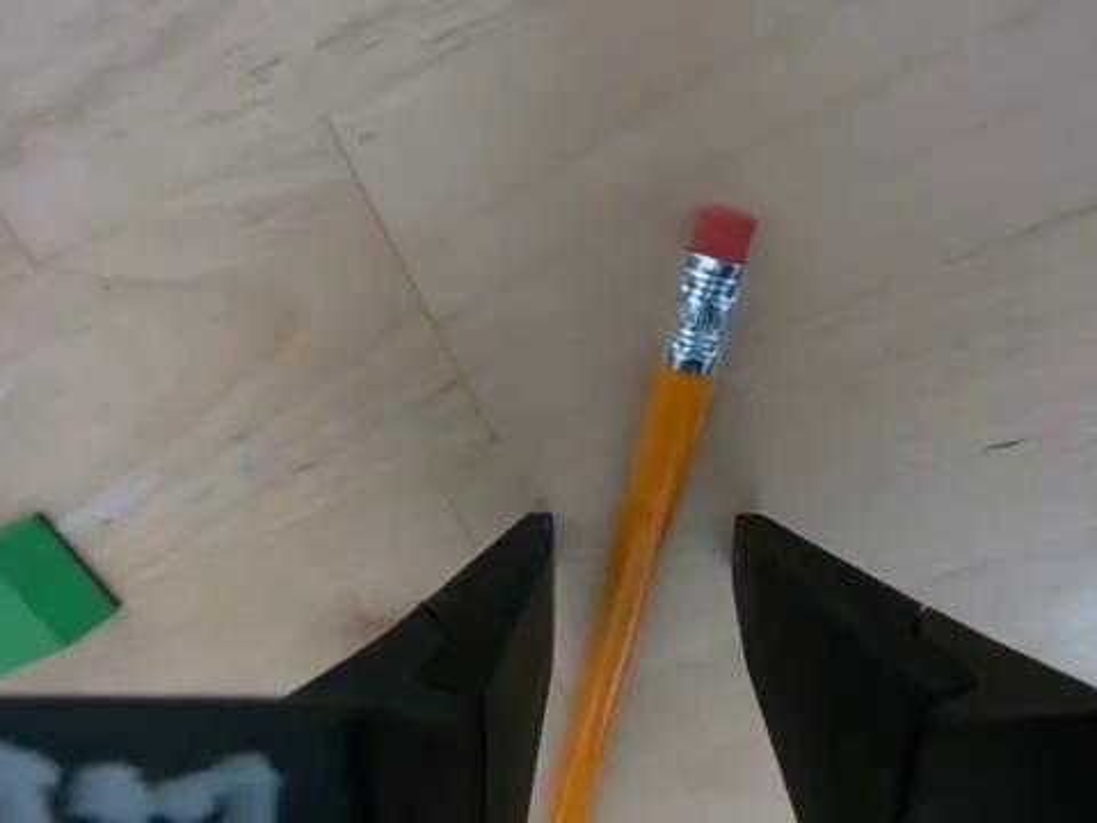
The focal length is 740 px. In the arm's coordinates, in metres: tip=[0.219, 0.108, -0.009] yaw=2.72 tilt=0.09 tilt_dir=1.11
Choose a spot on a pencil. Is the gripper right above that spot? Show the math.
Pencil: at (650, 515)
Where the gripper would land: (640, 539)
Offset right in the picture ≈ 0.000 m
Offset up in the picture ≈ 0.004 m
Picture right, in the arm's axes = (cos(yaw), sin(yaw)) = (cos(2.72), sin(2.72)) = (-0.912, 0.409)
Picture up, in the arm's axes = (-sin(yaw), cos(yaw)) = (-0.409, -0.912)
Move = offset right × picture right + offset up × picture up = 0.000 × (-0.912, 0.409) + 0.004 × (-0.409, -0.912) = (-0.002, -0.004) m
New position = tip + move = (0.219, 0.108) + (-0.002, -0.004) = (0.217, 0.104) m
Length of the move = √((-0.002)² + (-0.004)²) = 0.004 m
Lined up (within 0.02 m)? 0.004 < 0.02, so yes
